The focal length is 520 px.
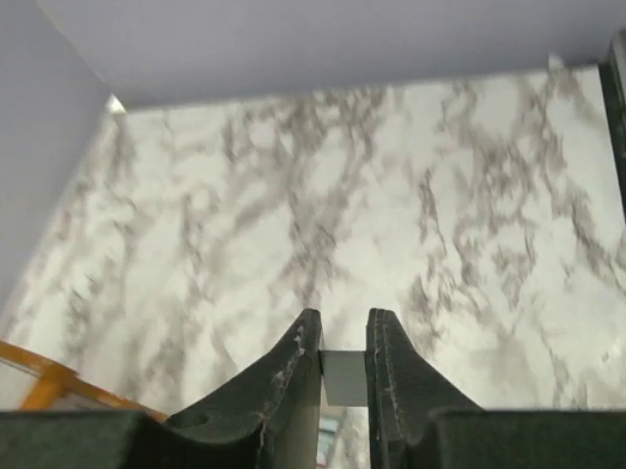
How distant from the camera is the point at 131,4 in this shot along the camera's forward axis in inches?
28.75

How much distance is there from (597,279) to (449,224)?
16.1 centimetres

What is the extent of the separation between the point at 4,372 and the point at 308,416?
0.40 metres

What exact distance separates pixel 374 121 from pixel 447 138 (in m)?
0.10

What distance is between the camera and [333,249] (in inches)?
22.88

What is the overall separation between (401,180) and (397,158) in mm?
35

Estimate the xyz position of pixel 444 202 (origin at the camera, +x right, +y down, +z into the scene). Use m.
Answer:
(0.148, -0.035, 0.571)

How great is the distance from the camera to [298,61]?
29.66 inches

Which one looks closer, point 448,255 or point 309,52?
point 448,255

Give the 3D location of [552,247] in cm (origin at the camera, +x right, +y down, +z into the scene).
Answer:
(24.3, 1.2, 50.0)

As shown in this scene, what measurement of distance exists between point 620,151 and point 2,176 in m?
0.74

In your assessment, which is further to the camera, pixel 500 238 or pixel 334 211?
pixel 334 211

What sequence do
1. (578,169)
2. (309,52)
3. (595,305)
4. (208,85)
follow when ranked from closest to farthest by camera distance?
(595,305)
(578,169)
(309,52)
(208,85)

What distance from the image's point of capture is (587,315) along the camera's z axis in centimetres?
45.1

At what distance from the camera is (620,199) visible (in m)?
0.51

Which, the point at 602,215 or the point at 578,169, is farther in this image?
the point at 578,169

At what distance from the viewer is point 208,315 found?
1.907 ft

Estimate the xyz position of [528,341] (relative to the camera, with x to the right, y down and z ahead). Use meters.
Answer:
(0.199, 0.099, 0.455)

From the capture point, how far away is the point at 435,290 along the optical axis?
0.51 meters

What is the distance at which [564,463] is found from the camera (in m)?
0.03

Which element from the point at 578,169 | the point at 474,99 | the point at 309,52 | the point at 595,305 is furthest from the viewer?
the point at 309,52

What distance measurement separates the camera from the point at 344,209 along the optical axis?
60.8cm

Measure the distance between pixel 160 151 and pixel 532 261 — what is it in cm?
52.7
